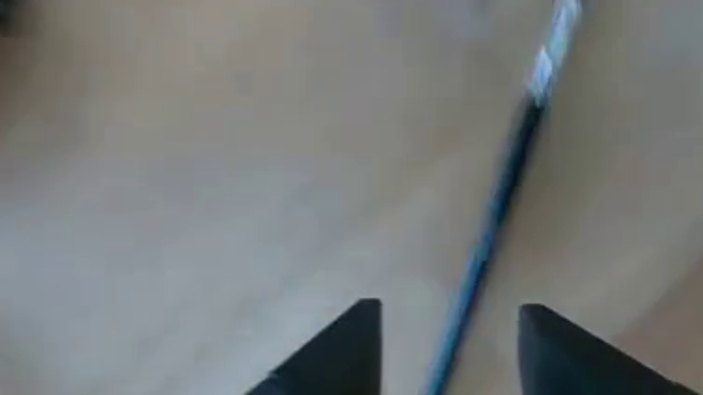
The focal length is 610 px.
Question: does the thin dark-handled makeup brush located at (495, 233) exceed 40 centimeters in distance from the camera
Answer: Nope

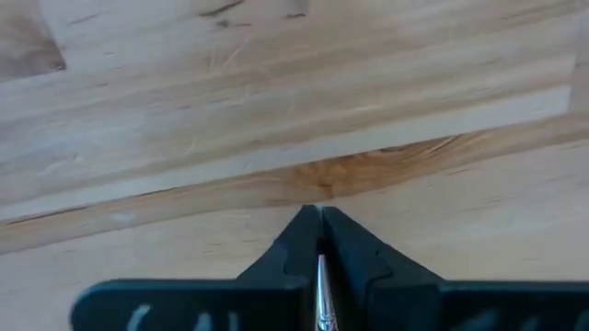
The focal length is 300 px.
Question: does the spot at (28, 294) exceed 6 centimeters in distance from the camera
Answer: Yep

